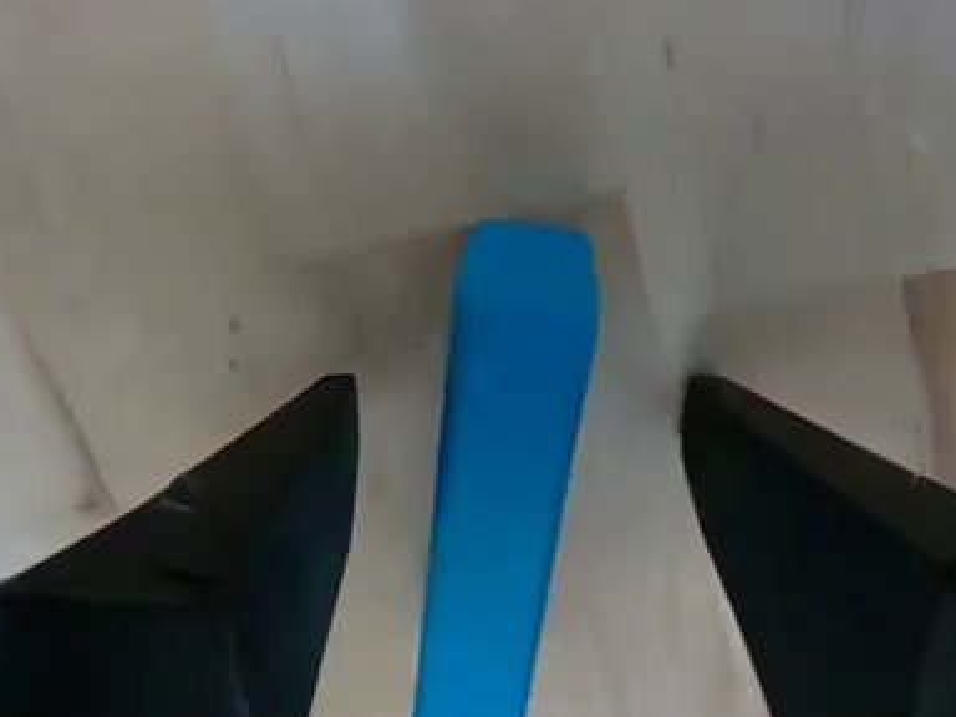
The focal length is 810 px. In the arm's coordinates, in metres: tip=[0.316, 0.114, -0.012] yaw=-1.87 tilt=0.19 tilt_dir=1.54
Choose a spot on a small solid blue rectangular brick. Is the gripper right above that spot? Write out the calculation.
Small solid blue rectangular brick: pixel (506, 446)
Spot straight below the gripper: (544, 416)
Error right in the image ≈ -0.003 m
Error up in the image ≈ 0.007 m (as if seen from straight overhead; perspective puts the point's pixel below the landing spot)
Image right, in the arm's axes = (cos(yaw), sin(yaw)) = (cos(-1.87), sin(-1.87)) = (-0.295, -0.956)
Image up, in the arm's axes = (-sin(yaw), cos(yaw)) = (0.956, -0.295)
Move = error right × image right + error up × image up = -0.003 × (-0.295, -0.956) + 0.007 × (0.956, -0.295) = (0.008, 0.001) m
New position = tip + move = (0.316, 0.114) + (0.008, 0.001) = (0.324, 0.115) m
Length of the move = √(0.008² + 0.001²) = 0.008 m
Lined up (within 0.02 m)? 0.008 < 0.02, so yes
